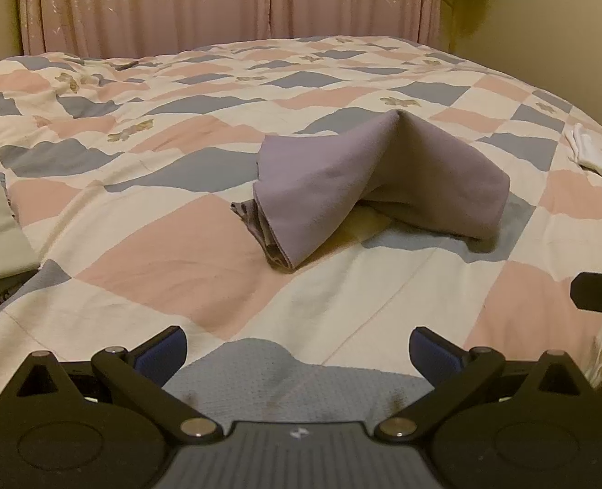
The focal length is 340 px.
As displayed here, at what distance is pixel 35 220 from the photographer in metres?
0.259

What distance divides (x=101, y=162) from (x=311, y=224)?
34.2 centimetres

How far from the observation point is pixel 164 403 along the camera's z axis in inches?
2.58

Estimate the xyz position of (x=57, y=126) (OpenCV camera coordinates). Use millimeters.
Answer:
(-425, -207, 453)

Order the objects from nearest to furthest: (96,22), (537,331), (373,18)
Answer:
1. (537,331)
2. (96,22)
3. (373,18)

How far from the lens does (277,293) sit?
0.226 metres

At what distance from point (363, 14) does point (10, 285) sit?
225.9 centimetres

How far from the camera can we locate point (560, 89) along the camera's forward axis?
56.27 inches

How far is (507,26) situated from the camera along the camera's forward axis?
1611 millimetres

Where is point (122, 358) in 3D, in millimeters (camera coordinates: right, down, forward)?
(-54, 35, 89)

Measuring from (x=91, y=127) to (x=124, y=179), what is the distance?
0.871 feet

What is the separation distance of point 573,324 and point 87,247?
400 mm

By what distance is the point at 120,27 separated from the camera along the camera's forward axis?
4.573ft

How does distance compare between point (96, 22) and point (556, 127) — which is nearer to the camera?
point (556, 127)

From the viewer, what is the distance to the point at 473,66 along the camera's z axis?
3.571 ft

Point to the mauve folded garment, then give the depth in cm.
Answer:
(379, 188), 29.6 cm

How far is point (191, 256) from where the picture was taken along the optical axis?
23.9cm

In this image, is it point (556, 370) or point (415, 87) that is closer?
point (556, 370)
